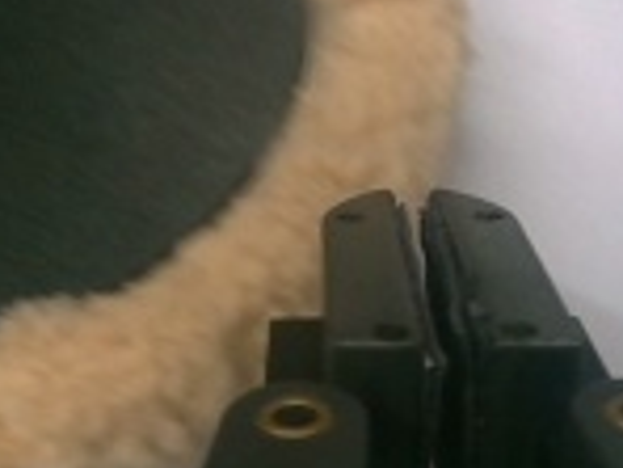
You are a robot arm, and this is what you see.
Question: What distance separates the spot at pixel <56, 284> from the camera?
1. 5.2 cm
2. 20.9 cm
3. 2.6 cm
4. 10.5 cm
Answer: 4. 10.5 cm

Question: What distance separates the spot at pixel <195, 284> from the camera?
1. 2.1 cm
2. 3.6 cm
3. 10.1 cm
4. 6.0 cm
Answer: 3. 10.1 cm

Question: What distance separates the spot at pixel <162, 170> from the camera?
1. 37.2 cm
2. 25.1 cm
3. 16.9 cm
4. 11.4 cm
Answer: 4. 11.4 cm

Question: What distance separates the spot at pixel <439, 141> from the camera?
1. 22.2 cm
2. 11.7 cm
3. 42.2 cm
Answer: 2. 11.7 cm

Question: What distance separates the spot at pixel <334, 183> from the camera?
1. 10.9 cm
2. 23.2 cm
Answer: 1. 10.9 cm

